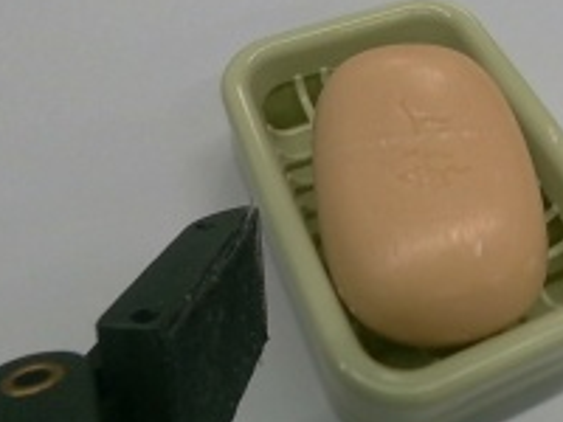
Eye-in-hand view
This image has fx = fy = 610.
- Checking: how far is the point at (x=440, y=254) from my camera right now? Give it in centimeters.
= 13.4
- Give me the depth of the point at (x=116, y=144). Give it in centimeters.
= 22.1
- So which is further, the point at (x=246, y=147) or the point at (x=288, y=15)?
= point at (x=288, y=15)
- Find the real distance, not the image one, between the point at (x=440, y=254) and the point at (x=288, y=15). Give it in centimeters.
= 14.7
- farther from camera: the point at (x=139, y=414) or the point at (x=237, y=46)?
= point at (x=237, y=46)
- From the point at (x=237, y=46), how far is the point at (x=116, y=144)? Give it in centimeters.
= 6.0
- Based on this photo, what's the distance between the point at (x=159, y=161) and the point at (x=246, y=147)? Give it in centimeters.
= 4.9
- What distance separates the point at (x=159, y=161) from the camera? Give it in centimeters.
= 21.5
